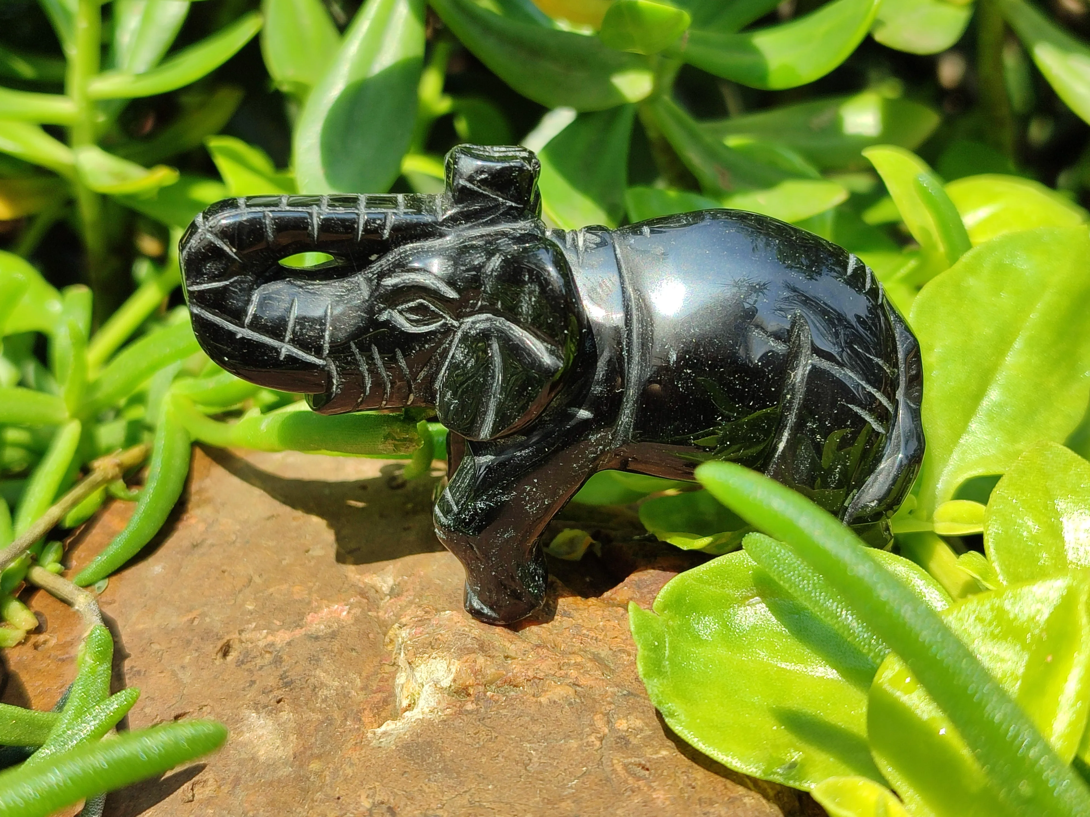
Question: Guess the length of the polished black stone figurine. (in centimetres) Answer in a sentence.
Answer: I'd put the polished black stone figurine at 8.0 cm.

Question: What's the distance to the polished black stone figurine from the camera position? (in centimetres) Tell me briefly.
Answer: Depth: 14.8 cm.

